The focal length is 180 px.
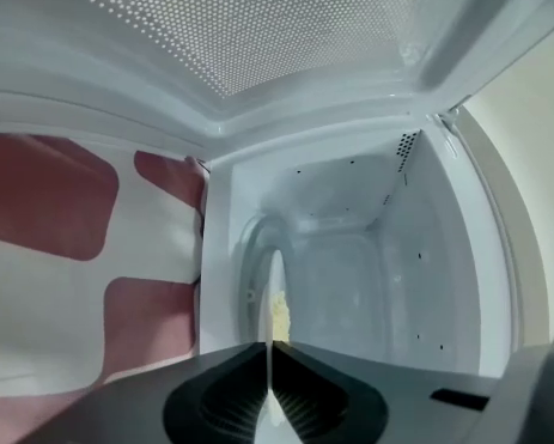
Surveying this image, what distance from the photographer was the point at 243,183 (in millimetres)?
182

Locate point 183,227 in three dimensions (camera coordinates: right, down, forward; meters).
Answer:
(-0.084, 0.004, 0.153)

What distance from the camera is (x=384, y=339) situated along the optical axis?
27.3 centimetres

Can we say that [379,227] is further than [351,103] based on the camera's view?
Yes

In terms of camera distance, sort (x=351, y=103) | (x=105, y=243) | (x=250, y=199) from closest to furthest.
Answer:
(x=105, y=243), (x=351, y=103), (x=250, y=199)

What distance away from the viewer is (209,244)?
0.476ft

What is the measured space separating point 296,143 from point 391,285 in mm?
275

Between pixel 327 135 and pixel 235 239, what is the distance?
0.120 meters

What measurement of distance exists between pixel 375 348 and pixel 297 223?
0.289 meters

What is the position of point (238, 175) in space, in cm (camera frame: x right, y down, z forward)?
(-3.7, -4.6, 17.6)

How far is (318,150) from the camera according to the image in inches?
6.68

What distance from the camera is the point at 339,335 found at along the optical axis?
305 mm

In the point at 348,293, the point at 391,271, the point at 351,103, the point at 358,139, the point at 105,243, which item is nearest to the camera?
the point at 105,243

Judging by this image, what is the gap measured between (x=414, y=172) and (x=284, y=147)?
0.427 ft

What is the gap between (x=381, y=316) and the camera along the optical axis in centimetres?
29.3

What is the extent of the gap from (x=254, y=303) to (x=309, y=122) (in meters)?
0.158

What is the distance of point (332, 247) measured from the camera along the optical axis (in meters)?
0.365

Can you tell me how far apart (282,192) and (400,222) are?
0.164 meters

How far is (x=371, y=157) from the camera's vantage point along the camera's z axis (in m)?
0.181

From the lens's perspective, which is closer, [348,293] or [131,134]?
[131,134]

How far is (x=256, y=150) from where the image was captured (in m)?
0.167

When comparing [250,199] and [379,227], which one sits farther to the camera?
[379,227]

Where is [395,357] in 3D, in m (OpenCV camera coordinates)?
(0.214, 0.226, 0.233)
